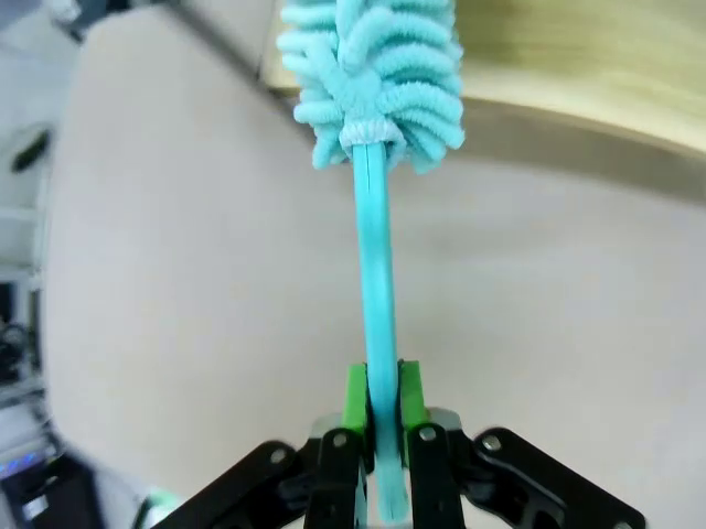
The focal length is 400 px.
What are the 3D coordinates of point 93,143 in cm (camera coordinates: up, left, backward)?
(15.7, 32.4, -40.0)

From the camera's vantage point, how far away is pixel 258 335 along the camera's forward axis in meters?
0.36

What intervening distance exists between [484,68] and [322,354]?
26.9 cm

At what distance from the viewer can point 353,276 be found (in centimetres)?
34.7

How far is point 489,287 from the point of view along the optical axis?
1.072 feet

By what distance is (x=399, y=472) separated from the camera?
126 millimetres

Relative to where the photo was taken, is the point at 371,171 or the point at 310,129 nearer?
the point at 371,171

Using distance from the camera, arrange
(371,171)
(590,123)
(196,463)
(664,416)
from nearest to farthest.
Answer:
(371,171) → (590,123) → (664,416) → (196,463)

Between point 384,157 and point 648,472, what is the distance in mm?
414

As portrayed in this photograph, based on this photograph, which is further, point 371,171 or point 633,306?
point 633,306

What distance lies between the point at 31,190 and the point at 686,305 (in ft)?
7.79

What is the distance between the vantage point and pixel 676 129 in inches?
5.94

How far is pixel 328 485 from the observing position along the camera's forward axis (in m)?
0.09

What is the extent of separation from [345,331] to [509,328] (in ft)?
0.47

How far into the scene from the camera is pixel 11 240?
1400 mm

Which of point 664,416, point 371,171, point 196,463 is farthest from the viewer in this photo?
point 196,463

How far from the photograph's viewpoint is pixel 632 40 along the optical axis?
15.3 cm

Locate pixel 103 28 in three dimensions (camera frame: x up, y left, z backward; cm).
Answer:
(33.6, 35.0, -39.8)

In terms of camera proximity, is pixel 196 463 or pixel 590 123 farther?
pixel 196 463

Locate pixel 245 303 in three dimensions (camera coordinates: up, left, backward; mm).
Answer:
(-30, 105, -367)

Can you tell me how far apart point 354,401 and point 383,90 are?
0.349ft

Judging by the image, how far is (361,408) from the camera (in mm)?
122

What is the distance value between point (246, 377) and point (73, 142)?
37.6 centimetres
